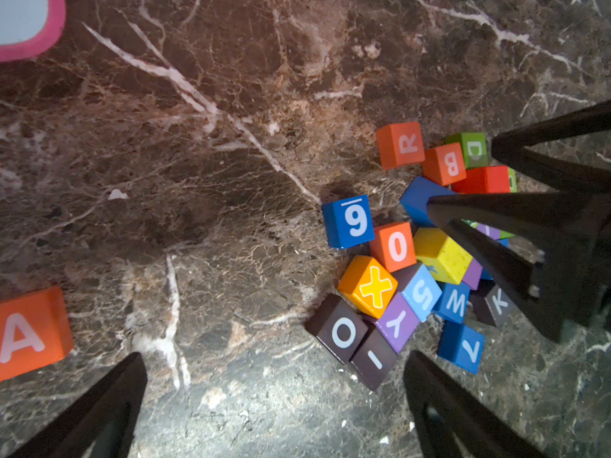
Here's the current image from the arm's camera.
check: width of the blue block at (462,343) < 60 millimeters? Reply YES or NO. YES
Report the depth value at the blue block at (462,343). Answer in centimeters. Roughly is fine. Close to 21 centimeters.
